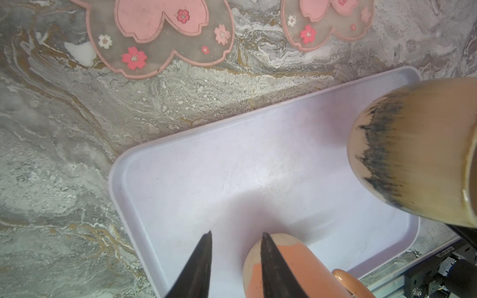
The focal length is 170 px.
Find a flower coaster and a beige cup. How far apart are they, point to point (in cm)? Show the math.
Flower coaster: pixel (139, 32), depth ≈ 14.2 cm
Beige cup: pixel (413, 140), depth ≈ 10.8 cm
Gap across the image ≈ 21.5 cm
Depth gap = 14.2 - 10.8 = 3.4 cm
Straight-line distance = sqrt(gap across the image^2 + depth gap^2) = sqrt(21.5^2 + 3.4^2) = 21.8 cm
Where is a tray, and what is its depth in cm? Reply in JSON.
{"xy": [242, 176], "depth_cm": 18.7}
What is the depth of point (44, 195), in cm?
14.5
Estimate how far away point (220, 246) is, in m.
0.20
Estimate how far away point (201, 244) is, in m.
0.08
